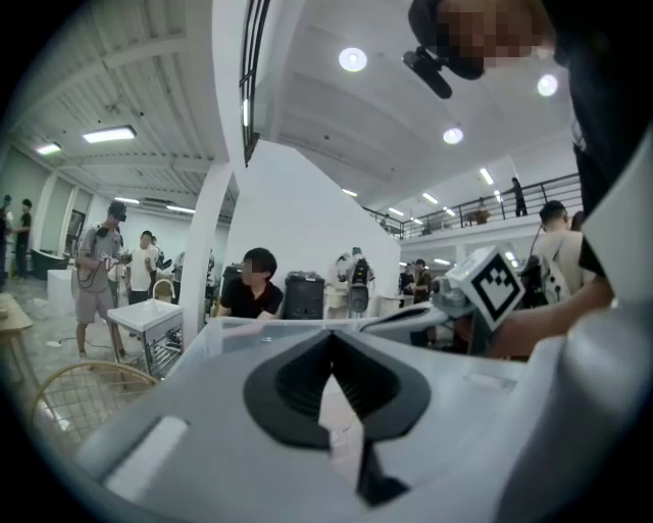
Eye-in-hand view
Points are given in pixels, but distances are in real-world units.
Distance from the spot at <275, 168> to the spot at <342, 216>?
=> Estimated: 1.72 m.
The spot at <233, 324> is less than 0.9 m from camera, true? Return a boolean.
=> true
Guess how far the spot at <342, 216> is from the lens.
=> I'd estimate 3.34 m.
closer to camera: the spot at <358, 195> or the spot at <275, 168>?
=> Should be the spot at <275, 168>.
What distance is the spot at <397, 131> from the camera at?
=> 4.11 m from the camera.
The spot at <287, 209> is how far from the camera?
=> Around 2.80 m.
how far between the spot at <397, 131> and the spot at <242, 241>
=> Around 5.73 m, point to point.
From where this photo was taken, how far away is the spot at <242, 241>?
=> It's roughly 2.40 m from the lens.
